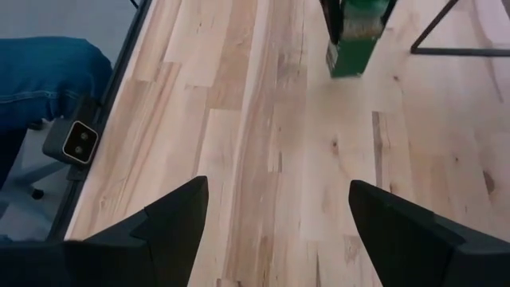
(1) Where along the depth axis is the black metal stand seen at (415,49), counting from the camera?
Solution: 0.382 m
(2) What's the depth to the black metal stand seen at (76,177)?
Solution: 0.325 m
